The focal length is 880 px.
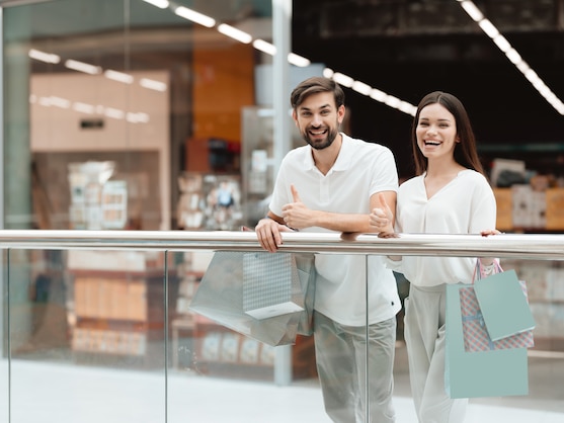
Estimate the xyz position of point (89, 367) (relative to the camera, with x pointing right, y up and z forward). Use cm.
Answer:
(-126, -102, 574)

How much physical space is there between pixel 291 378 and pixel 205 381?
533mm

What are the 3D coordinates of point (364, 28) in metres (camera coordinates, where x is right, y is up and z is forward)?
(0.68, 1.52, 7.30)

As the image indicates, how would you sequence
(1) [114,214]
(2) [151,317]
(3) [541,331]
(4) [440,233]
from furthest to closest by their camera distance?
(1) [114,214] > (2) [151,317] > (3) [541,331] > (4) [440,233]

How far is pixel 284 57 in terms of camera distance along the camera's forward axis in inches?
286

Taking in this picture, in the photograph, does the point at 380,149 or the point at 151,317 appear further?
the point at 151,317

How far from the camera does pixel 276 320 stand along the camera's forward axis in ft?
12.3

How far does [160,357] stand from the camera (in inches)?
170

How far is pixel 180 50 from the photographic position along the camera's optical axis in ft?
25.1

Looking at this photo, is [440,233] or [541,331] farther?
[541,331]

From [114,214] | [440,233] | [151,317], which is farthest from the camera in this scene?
[114,214]

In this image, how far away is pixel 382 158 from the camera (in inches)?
139

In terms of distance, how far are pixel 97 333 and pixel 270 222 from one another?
13.6 ft

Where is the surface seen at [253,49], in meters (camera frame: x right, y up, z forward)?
(-0.24, 1.36, 7.36)

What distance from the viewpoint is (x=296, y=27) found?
731cm

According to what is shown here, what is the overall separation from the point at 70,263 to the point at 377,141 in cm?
300

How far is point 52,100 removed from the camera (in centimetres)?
827

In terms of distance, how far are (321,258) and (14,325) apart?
79.8 inches

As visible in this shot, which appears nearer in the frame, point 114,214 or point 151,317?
point 151,317

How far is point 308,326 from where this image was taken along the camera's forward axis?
145 inches

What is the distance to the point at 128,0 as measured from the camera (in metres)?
7.88

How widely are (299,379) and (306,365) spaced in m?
0.12

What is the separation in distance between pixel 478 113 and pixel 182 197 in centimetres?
259
